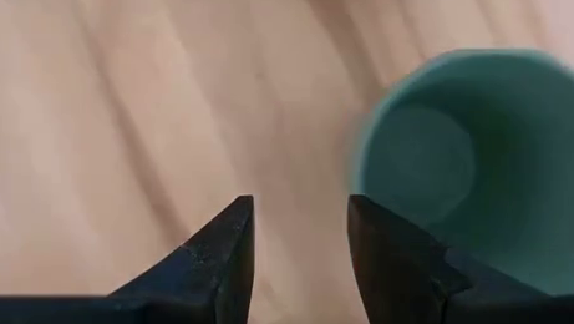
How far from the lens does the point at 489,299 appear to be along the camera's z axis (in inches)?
2.30

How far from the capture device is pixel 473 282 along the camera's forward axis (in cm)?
6.3

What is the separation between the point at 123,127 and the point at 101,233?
6.4 centimetres

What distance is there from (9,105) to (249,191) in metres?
0.152

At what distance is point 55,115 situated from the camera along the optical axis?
0.227 metres

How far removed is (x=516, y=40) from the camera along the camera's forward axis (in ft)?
0.720

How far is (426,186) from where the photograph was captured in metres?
0.220

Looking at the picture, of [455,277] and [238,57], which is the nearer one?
[455,277]

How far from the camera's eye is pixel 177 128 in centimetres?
22.6

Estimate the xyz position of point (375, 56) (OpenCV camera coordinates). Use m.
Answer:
(0.049, -0.059, 0.222)

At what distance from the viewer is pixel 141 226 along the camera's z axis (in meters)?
0.231

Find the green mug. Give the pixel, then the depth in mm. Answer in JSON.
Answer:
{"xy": [494, 163], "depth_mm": 198}

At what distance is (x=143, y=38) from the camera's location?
0.730ft

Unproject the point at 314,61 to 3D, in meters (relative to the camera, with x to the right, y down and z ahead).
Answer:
(0.015, -0.056, 0.222)

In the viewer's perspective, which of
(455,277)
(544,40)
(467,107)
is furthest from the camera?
(544,40)

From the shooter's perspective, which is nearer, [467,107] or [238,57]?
[467,107]

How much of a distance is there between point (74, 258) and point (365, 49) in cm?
20.8

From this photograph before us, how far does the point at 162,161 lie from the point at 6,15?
0.127 meters
